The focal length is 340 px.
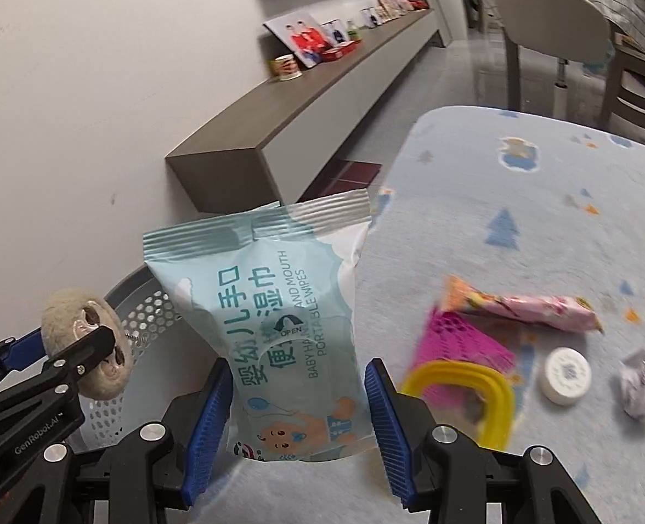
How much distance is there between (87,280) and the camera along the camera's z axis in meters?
0.656

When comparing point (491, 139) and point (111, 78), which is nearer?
point (491, 139)

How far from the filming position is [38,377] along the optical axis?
0.108 meters

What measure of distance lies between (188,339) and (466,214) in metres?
0.372

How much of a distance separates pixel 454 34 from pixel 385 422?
3.662m

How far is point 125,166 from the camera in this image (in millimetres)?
708

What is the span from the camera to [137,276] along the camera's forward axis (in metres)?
0.354

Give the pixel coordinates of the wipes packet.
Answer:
(280, 324)

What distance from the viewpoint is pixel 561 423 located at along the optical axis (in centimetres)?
16.3

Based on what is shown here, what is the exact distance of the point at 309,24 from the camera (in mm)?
1109

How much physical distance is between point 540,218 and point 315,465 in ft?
0.989

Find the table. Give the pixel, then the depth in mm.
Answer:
[571,225], 271 mm

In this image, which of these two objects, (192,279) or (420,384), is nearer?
(192,279)

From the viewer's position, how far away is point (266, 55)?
1.063m

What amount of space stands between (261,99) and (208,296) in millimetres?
989

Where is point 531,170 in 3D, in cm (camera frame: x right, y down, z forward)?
(25.1, -11.4, 33.9)

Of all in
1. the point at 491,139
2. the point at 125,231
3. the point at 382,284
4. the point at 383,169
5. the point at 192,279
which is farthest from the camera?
the point at 383,169

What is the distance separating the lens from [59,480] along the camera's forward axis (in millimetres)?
45

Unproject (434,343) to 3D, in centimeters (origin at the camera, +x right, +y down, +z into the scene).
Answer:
(6.9, 4.8, 19.4)
